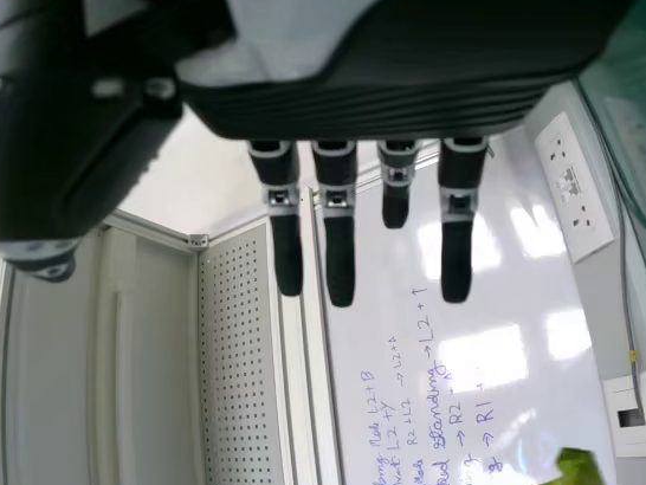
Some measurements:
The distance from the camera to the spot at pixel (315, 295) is 889 millimetres.
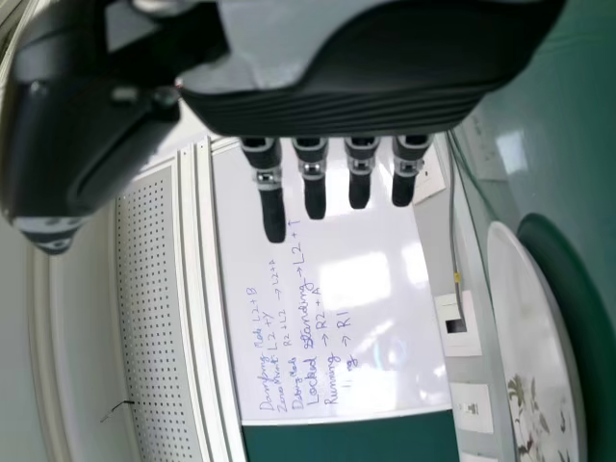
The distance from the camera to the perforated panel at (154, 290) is 939 millimetres.
